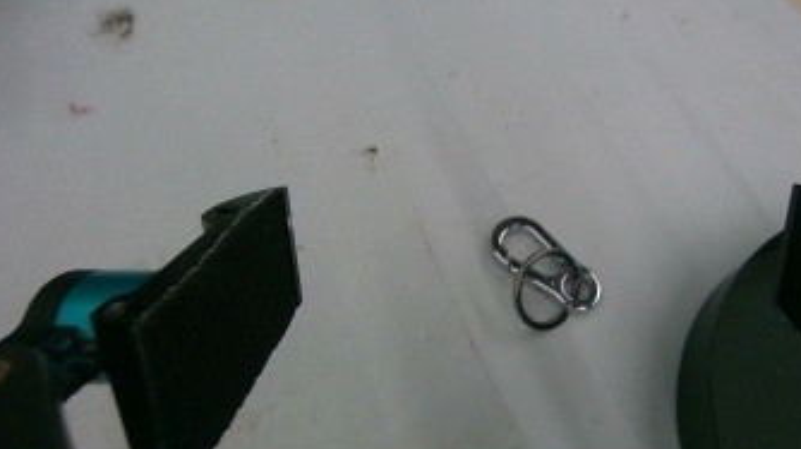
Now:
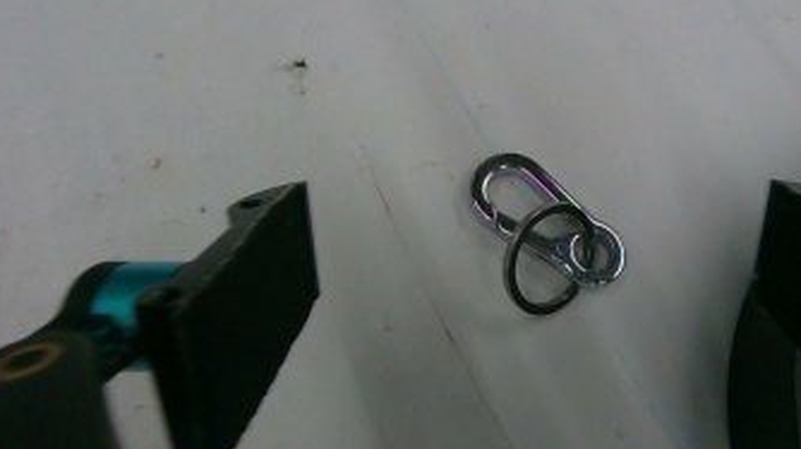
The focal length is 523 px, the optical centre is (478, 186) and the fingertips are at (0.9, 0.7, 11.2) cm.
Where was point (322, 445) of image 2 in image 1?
[376, 419]
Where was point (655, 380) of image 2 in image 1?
[623, 383]
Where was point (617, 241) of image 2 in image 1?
[595, 281]
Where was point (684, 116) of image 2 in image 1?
[647, 194]
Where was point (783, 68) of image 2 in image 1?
[721, 163]
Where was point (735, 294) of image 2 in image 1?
[684, 322]
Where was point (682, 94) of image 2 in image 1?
[646, 179]
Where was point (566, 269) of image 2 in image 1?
[558, 299]
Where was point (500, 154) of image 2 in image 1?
[512, 217]
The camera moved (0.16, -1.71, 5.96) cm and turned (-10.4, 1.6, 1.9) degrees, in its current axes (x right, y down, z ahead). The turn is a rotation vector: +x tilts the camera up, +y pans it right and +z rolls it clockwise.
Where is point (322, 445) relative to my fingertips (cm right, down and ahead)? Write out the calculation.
Same point in image 1: (376, 419)
Lens distortion: small
Without the rotation = (376, 419) rotated by (10.4, -1.6, -1.9) degrees = (373, 317)
Disparity in y = 317 - 445 = -128 px
Pixels from centre = 317 - 186 = 131 px
Depth = (focal length * move down - pixels from centre * move ahead) / disparity = (523 * (-1.71) - 131 * 5.96) / (-128) = (-894.33 - 780.76) / (-128) = -1675.09 / (-128) = 13.1 cm
Right of the camera = (x - centre x) * depth / focal length = (322 - 478) * 13.1 / 523 = -3.9 cm
Down from the camera = (y - centre y) * depth / focal length = (445 - 186) * 13.1 / 523 = 6.5 cm
Offset = (right, down, depth) - fingertips = (-3.9, 6.5, 13.1) - (0.9, 0.7, 11.2) = (-4.8, 5.8, 1.9) cm
Is that point where the fingertips would close? no
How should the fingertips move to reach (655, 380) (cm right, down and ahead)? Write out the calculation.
Same point in image 1: (623, 383)
Lens distortion: small
Without the rotation = (623, 383) rotated by (10.4, -1.6, -1.9) degrees = (605, 275)
Disparity in y = 275 - 380 = -105 px
Pixels from centre = 275 - 186 = 89 px
Depth = (focal length * move down - pixels from centre * move ahead) / disparity = (523 * (-1.71) - 89 * 5.96) / (-105) = (-894.33 - 530.44) / (-105) = -1424.77 / (-105) = 13.6 cm
Right of the camera = (x - centre x) * depth / focal length = (655 - 478) * 13.6 / 523 = 4.6 cm
Down from the camera = (y - centre y) * depth / focal length = (380 - 186) * 13.6 / 523 = 5.0 cm
Offset = (right, down, depth) - fingertips = (4.6, 5.0, 13.6) - (0.9, 0.7, 11.2) = (3.7, 4.3, 2.4) cm
Is that point where the fingertips would close? no
